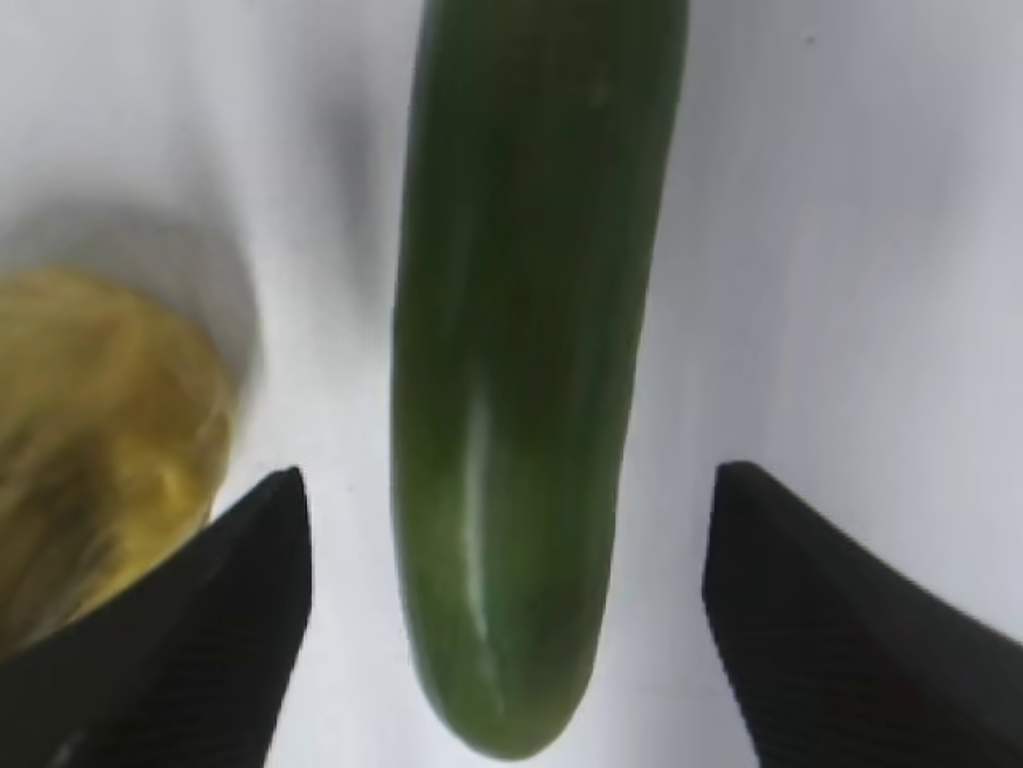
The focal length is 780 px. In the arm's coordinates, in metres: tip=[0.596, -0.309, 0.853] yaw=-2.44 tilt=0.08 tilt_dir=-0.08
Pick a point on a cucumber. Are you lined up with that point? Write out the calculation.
Cucumber: pixel (513, 400)
Spot straight below the gripper: (511, 469)
Gap right in the picture ~ 0.000 m
Gap up in the picture ~ 0.011 m
Picture right, in the arm's axes = (cos(yaw), sin(yaw)) = (cos(-2.44), sin(-2.44)) = (-0.764, -0.645)
Picture up, in the arm's axes = (-sin(yaw), cos(yaw)) = (0.645, -0.764)
Move = gap right * picture right + gap up * picture up = 0.000 * (-0.764, -0.645) + 0.011 * (0.645, -0.764) = (0.007, -0.008) m
Target = tip + move = (0.596, -0.309) + (0.007, -0.008) = (0.603, -0.317) m
Length of the move = sqrt(0.007**2 + (-0.008)**2) = 0.011 m
Lined up (within 0.02 m)? 0.011 < 0.02, so yes
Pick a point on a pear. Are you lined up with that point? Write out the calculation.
Pear: pixel (95, 432)
Spot straight below the gripper: (511, 469)
Gap right in the picture ~ -0.065 m
Gap up in the picture ~ 0.010 m
Picture right, in the arm's axes = (cos(yaw), sin(yaw)) = (cos(-2.44), sin(-2.44)) = (-0.764, -0.645)
Picture up, in the arm's axes = (-sin(yaw), cos(yaw)) = (0.645, -0.764)
Move = gap right * picture right + gap up * picture up = -0.065 * (-0.764, -0.645) + 0.010 * (0.645, -0.764) = (0.056, 0.034) m
Target = tip + move = (0.596, -0.309) + (0.056, 0.034) = (0.652, -0.275) m
Length of the move = sqrt(0.056**2 + 0.034**2) = 0.066 m
Lined up (within 0.02 m)? 0.066 >= 0.02, so no
